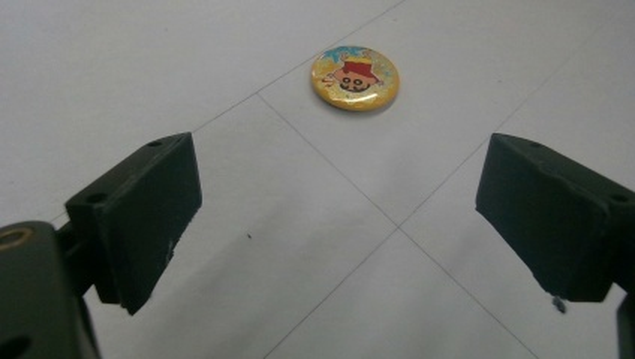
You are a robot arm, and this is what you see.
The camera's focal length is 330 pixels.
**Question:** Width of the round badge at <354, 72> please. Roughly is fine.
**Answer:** About 4 cm.

